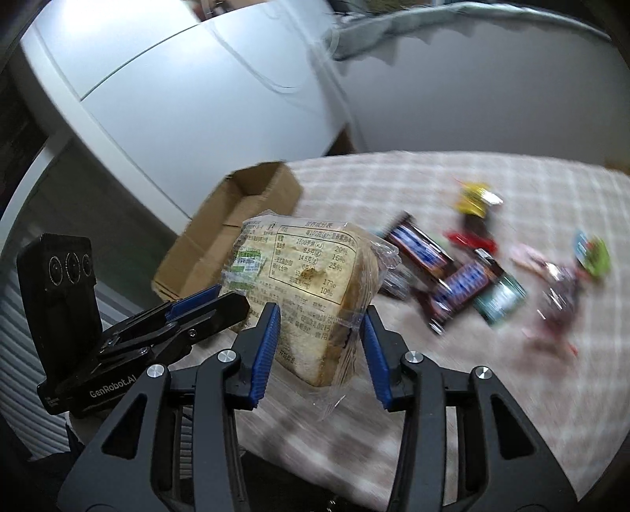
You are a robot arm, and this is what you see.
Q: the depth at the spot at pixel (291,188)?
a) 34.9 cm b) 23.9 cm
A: a
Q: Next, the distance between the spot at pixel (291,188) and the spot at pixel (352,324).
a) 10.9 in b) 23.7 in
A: a
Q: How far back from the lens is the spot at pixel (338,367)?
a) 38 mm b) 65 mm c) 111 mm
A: c
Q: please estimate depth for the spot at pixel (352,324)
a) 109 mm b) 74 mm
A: a
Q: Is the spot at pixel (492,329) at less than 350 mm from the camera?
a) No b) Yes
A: b
